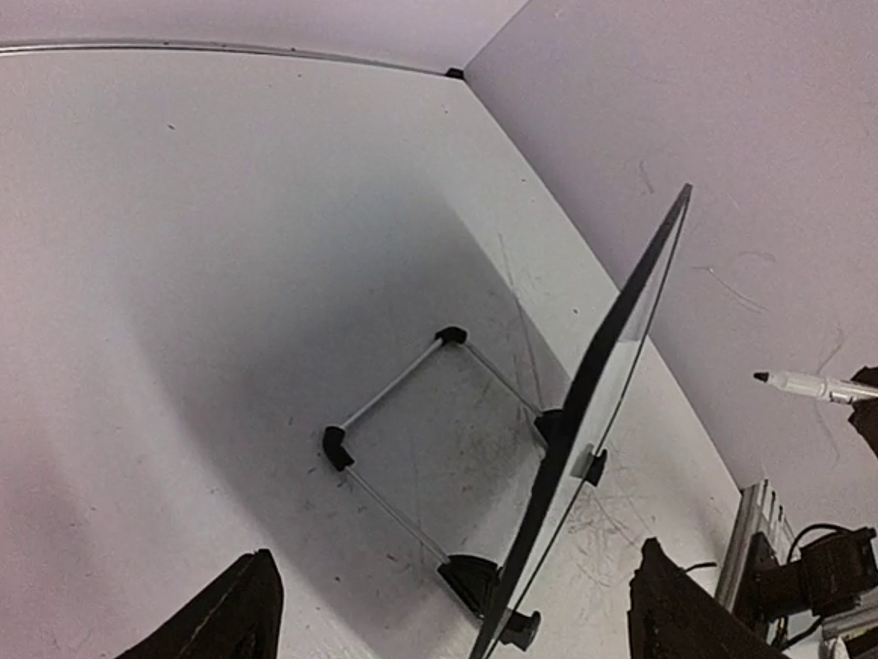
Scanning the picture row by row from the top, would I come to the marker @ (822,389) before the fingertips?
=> Yes.
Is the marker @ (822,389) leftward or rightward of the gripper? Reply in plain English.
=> The side of the gripper that the marker @ (822,389) is on is the right.
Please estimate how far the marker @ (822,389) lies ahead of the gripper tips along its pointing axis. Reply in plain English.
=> To be level with the marker @ (822,389), the gripper must still advance 78 millimetres.
